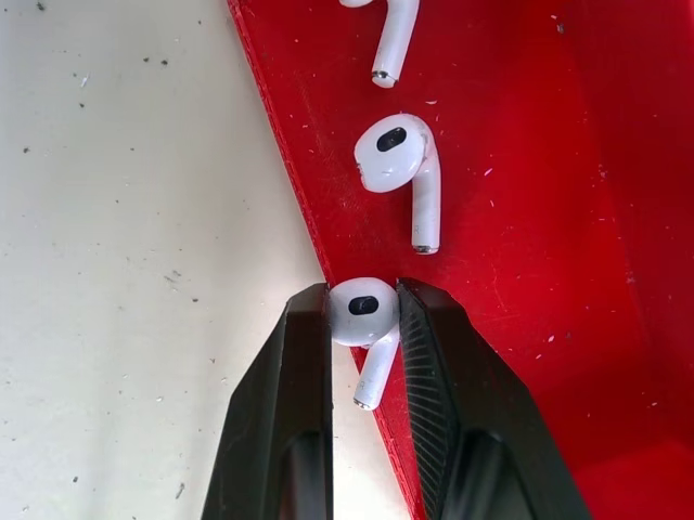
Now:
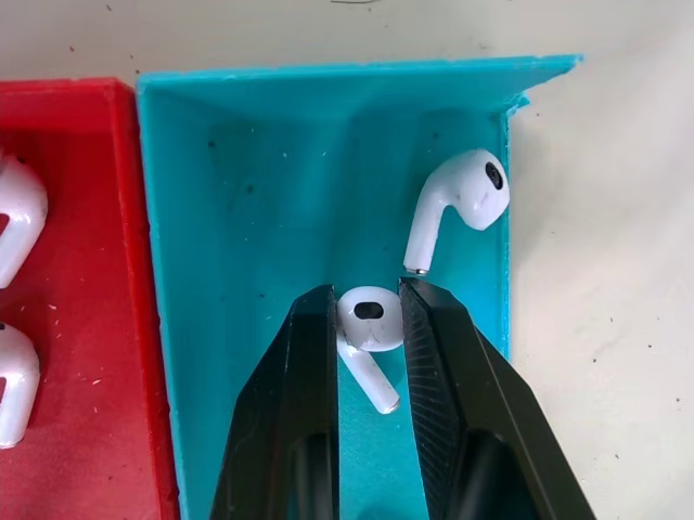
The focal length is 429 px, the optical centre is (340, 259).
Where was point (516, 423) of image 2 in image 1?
on the gripper
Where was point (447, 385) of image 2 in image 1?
on the gripper
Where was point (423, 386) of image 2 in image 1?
on the gripper
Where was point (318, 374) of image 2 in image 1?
on the gripper
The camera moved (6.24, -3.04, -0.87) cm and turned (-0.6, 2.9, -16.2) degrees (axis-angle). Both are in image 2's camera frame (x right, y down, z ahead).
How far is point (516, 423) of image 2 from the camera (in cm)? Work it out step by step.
Match in image 1: it moves with the camera, so can't triangulate
Estimated depth ≈ 6.1 cm
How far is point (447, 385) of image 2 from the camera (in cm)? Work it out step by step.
Match in image 1: it moves with the camera, so can't triangulate
Estimated depth ≈ 6.4 cm
